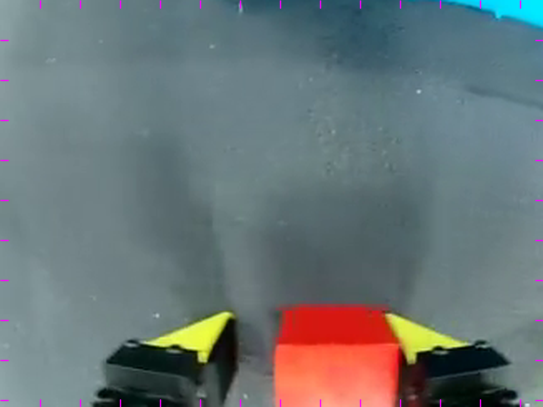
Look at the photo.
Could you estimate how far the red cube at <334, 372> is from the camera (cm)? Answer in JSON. {"answer_cm": 7.4}
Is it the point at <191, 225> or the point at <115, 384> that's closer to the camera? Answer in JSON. {"answer": "point at <115, 384>"}
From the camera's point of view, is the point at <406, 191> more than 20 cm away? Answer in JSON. {"answer": false}
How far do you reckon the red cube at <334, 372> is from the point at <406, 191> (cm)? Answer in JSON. {"answer_cm": 5.6}
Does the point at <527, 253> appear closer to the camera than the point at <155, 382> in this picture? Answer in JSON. {"answer": false}
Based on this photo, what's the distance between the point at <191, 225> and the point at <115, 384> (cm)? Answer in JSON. {"answer_cm": 5.1}
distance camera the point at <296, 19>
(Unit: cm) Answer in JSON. {"answer_cm": 9.8}
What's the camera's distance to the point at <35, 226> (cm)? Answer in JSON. {"answer_cm": 10.7}
